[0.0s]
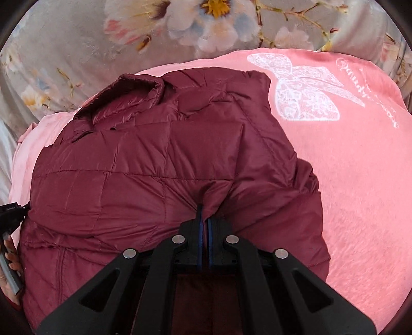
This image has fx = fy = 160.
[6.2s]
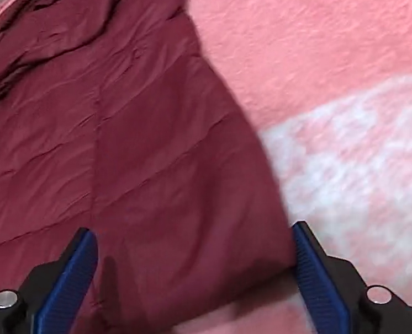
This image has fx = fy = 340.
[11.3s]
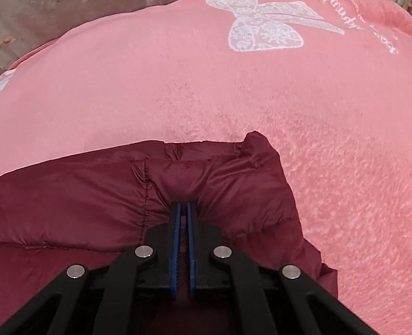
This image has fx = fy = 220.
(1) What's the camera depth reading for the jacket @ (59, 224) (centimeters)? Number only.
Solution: 12
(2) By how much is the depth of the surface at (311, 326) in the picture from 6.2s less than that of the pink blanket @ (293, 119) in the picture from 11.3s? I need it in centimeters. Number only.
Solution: 7
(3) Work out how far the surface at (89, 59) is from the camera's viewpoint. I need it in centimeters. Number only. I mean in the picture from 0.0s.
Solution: 26
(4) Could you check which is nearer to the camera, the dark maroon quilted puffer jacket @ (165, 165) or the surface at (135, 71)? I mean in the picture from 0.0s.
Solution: dark maroon quilted puffer jacket @ (165, 165)
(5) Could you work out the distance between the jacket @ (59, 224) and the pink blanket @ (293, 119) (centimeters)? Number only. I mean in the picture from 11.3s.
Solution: 19
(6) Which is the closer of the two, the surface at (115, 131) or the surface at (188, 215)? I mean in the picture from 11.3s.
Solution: surface at (188, 215)
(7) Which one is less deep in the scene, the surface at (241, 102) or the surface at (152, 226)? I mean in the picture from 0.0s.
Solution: surface at (152, 226)
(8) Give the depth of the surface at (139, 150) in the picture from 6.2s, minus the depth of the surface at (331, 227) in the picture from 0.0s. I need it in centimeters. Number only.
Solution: 8
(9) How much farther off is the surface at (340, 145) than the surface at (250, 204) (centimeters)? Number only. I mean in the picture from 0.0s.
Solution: 3
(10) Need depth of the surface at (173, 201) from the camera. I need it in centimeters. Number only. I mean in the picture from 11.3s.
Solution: 12
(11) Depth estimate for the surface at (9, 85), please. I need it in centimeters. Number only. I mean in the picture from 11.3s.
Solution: 32
